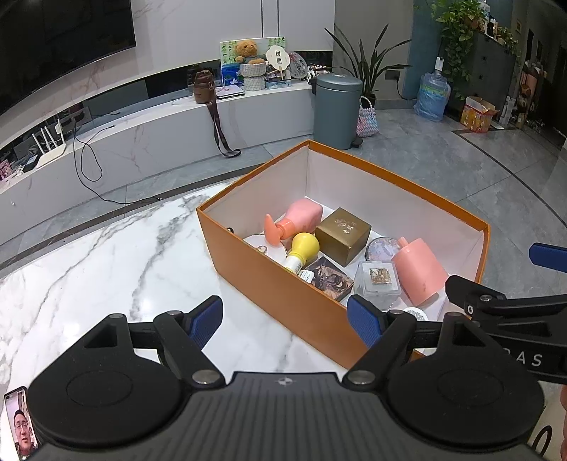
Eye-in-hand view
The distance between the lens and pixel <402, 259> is 30.9 centimetres.
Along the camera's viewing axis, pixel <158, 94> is 128.3 centimetres out.
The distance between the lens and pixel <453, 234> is 30.7 centimetres.
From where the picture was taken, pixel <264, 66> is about 121.0 centimetres away.
